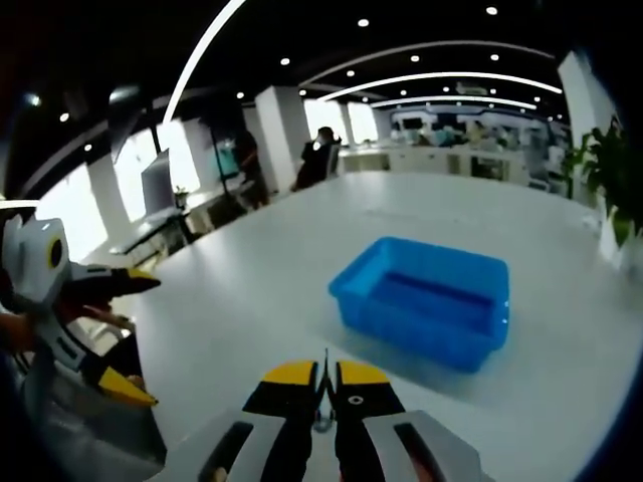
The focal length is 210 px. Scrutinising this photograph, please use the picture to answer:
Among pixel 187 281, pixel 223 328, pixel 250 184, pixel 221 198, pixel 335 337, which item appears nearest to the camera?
pixel 335 337

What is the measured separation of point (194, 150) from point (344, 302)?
440.7 cm

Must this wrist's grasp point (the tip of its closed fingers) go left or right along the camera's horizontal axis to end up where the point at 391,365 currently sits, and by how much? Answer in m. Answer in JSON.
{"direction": "right", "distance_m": 0.059}

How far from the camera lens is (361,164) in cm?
323.0

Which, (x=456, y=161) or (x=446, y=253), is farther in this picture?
(x=456, y=161)

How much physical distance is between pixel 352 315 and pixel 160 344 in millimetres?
293

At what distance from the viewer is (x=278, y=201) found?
830 mm

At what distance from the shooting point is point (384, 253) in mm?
274

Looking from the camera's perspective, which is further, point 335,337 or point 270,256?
point 270,256

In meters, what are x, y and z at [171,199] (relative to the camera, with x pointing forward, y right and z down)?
(0.551, -0.504, -0.185)

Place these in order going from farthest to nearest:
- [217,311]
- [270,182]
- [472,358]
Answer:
1. [270,182]
2. [217,311]
3. [472,358]

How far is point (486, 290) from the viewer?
19.5cm

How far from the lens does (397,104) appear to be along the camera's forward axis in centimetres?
440.0

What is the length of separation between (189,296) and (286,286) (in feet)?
0.668

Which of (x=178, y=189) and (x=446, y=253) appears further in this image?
(x=178, y=189)

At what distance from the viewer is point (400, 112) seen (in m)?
4.497

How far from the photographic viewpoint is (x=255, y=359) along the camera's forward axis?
204mm

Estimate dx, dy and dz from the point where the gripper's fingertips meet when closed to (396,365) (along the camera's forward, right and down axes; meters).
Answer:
(0.045, 0.063, 0.040)

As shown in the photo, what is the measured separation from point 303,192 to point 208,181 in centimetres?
361.2

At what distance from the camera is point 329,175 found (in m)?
1.803

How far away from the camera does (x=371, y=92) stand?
438.1 centimetres

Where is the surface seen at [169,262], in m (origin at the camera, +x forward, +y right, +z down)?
(0.525, -0.473, 0.023)

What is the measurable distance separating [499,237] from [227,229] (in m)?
0.753

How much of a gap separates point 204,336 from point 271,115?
3.978 metres

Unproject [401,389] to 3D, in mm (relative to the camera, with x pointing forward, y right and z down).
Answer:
(148, 67, 116)

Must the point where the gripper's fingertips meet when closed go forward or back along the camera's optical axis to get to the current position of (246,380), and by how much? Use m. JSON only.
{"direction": "forward", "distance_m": 0.056}

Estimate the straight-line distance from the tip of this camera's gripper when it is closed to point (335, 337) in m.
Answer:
0.095
